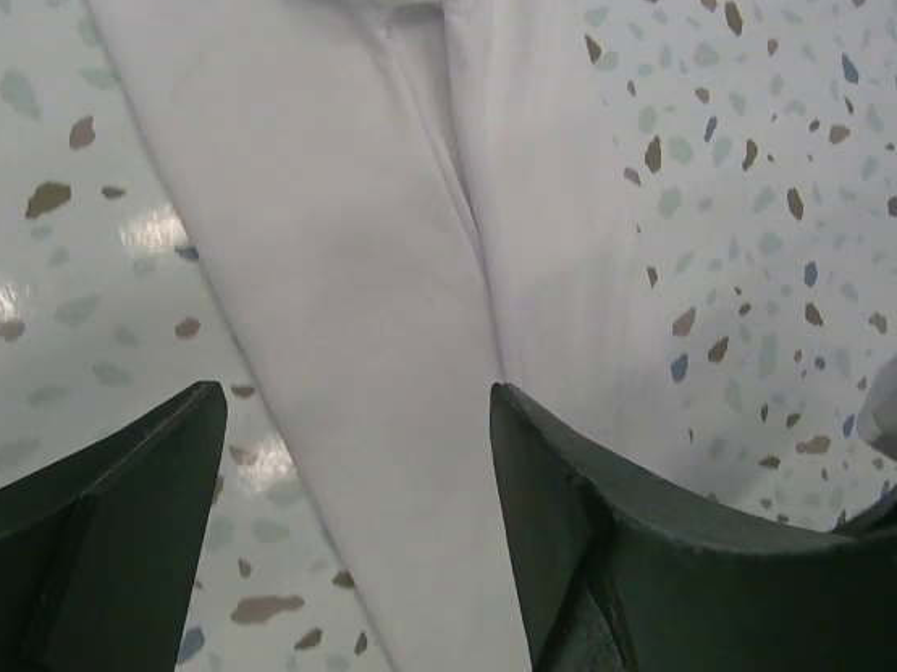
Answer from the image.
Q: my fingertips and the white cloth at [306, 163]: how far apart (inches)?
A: about 6.2 inches
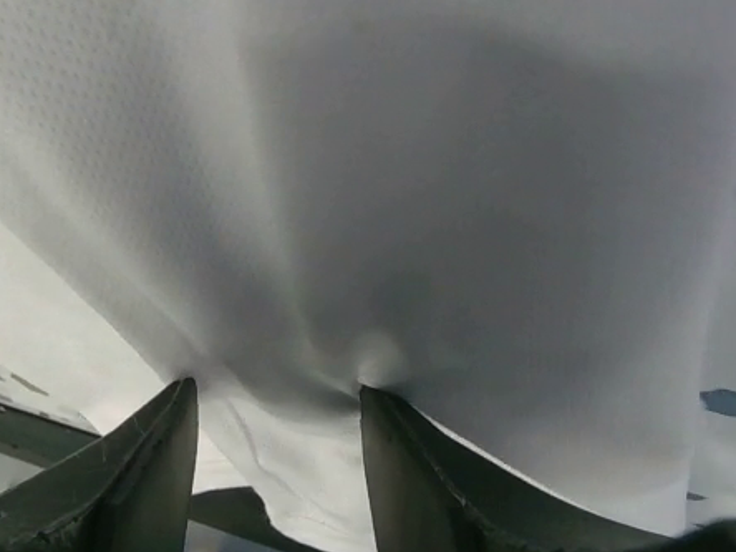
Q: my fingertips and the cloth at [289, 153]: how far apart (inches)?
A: about 2.7 inches
